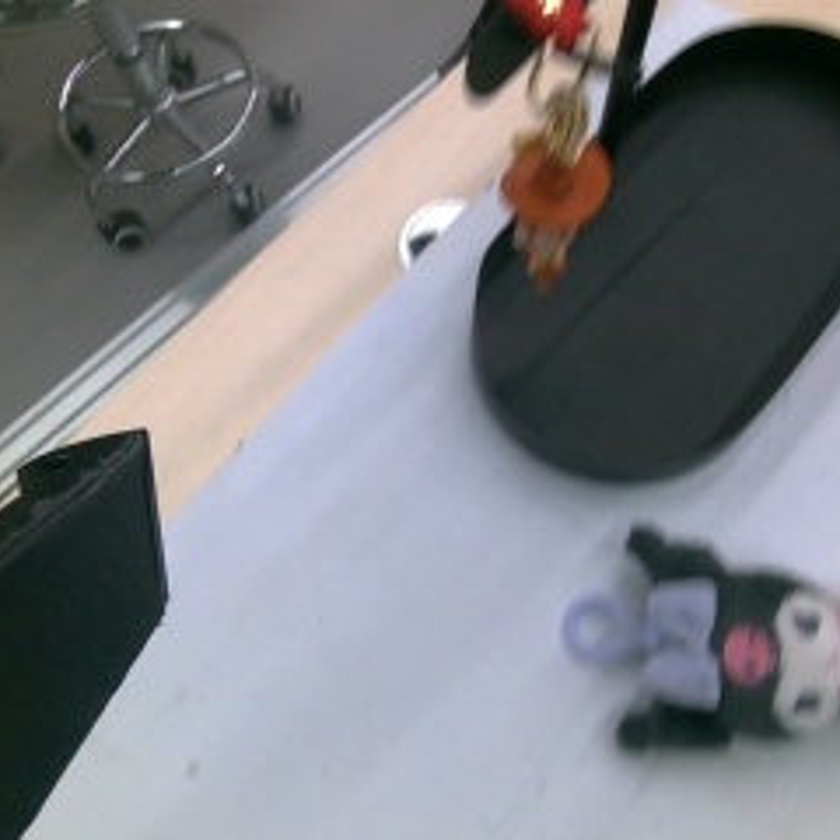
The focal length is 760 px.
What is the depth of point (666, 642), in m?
0.298
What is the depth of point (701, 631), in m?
0.291
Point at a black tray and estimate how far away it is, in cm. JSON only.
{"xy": [775, 145], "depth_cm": 43.3}
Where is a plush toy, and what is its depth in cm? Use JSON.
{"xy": [771, 656], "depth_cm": 28.1}
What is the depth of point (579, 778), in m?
0.316
